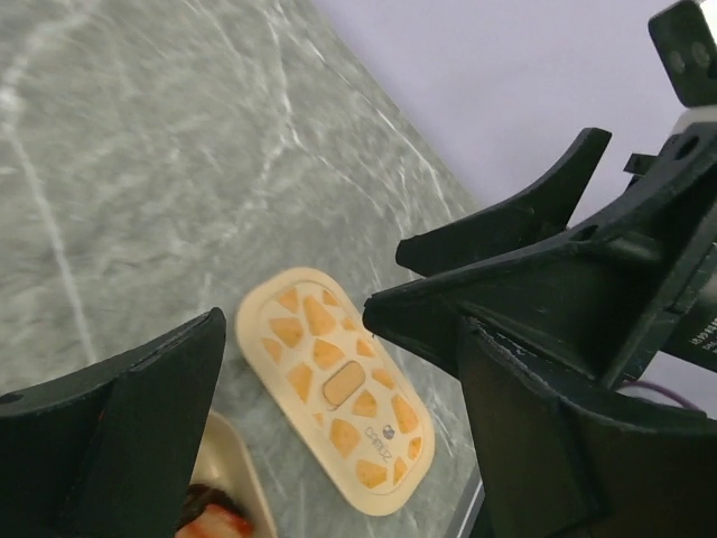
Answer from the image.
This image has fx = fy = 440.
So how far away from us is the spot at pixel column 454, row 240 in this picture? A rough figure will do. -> 24 centimeters
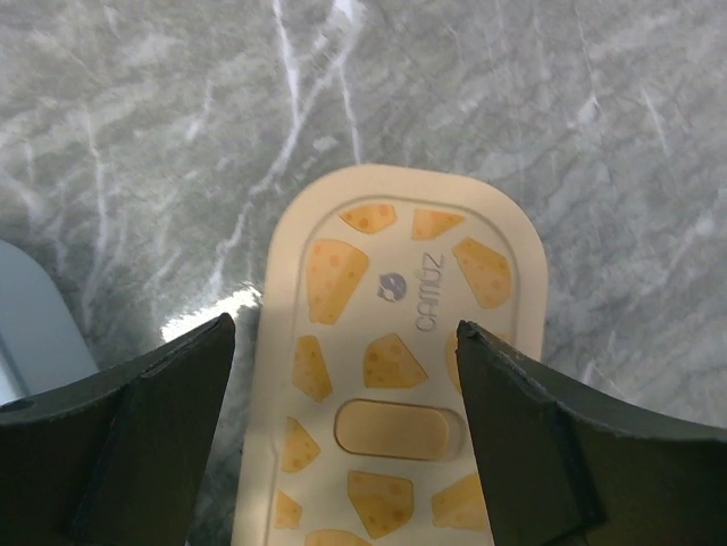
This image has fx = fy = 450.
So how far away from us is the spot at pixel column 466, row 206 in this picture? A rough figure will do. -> 17 centimeters
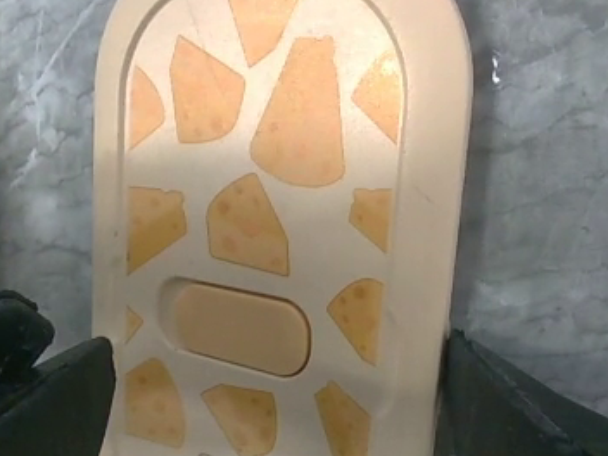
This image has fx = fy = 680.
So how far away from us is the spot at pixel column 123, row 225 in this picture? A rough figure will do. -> 18 centimeters
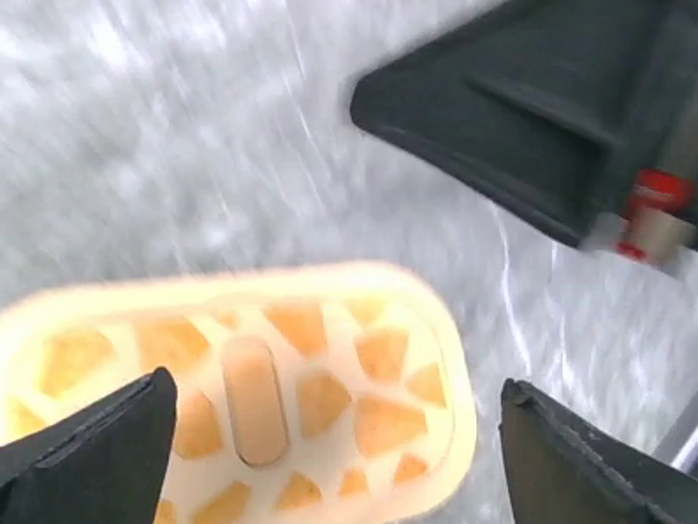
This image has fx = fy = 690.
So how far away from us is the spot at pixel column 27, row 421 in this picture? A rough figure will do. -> 22 centimeters
